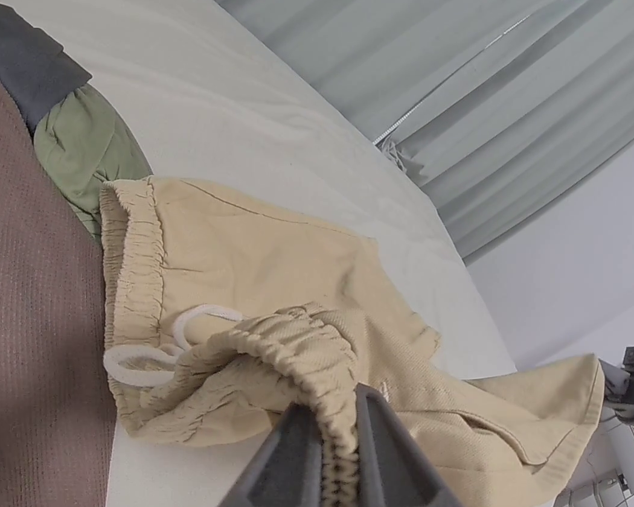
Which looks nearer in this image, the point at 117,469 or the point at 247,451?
the point at 117,469

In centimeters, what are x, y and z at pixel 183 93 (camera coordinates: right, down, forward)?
(-18.4, -21.4, 37.7)

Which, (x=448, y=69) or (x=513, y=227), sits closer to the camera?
(x=448, y=69)

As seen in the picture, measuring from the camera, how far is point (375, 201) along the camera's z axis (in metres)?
0.793

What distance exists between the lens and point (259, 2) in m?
0.843

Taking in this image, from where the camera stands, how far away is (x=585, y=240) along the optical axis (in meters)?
1.687

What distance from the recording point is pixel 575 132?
4.537 ft

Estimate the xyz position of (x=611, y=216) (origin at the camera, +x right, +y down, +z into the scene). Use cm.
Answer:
(197.5, -20.8, 158.3)

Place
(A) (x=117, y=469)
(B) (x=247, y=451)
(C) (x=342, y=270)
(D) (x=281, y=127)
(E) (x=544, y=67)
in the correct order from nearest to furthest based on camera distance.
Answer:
(A) (x=117, y=469), (B) (x=247, y=451), (C) (x=342, y=270), (D) (x=281, y=127), (E) (x=544, y=67)

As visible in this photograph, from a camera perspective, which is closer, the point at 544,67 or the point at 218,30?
the point at 218,30

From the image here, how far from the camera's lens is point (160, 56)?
0.375 m

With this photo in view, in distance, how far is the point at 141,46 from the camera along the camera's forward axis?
0.348 m

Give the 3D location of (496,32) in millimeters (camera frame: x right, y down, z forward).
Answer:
(727, -888, 965)

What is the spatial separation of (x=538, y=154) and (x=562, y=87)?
0.417m

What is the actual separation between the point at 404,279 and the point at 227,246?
17.47 inches

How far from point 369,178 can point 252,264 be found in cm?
66.3

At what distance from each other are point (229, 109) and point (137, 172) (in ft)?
0.931

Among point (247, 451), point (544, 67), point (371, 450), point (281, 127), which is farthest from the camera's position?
point (544, 67)

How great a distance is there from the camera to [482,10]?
89.5cm

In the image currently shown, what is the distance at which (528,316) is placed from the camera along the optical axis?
1885mm

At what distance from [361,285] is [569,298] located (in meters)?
2.100

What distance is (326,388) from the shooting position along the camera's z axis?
76mm

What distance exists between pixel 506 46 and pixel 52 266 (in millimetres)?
1548
